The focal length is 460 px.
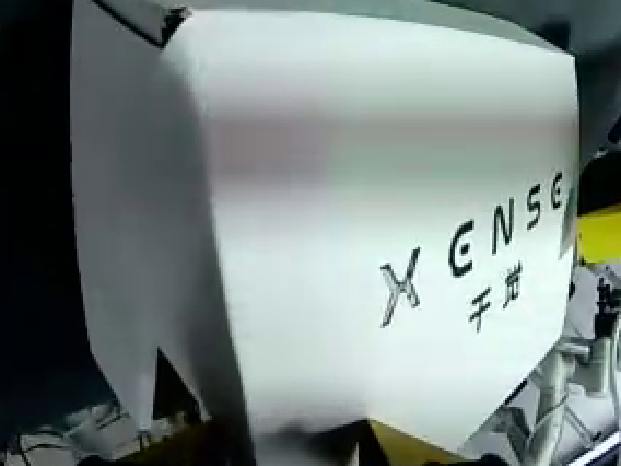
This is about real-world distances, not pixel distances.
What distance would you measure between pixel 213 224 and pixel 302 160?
0.072ft

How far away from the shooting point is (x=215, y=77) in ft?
0.238

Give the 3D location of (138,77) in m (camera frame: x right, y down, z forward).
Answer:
(-0.031, -0.029, 0.078)

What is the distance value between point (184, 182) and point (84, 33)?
1.74 inches

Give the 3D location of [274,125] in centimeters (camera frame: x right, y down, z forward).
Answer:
(-0.6, -2.0, 8.3)

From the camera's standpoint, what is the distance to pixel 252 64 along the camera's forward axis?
76mm

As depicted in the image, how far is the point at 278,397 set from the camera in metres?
0.102

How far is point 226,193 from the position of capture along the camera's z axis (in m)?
0.080

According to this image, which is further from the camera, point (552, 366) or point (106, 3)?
point (552, 366)

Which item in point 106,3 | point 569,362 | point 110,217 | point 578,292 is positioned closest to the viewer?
point 106,3

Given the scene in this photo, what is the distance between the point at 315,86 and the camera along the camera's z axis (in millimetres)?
87

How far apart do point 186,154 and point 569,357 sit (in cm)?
157.5

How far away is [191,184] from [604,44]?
40.0 cm

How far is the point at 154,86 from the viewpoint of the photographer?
76mm

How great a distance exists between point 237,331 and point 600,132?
23.90 inches

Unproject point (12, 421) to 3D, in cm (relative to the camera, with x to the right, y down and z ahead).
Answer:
(-13.6, 8.5, 16.6)

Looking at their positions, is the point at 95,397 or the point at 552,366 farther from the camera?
the point at 552,366

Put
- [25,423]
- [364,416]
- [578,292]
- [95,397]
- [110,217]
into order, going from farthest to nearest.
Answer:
[578,292], [95,397], [25,423], [364,416], [110,217]

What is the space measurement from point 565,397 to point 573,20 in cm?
137.9

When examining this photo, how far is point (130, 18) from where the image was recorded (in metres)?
0.074

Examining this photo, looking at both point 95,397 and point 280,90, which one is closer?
point 280,90

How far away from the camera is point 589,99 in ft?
1.271

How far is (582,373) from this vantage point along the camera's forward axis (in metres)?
1.260
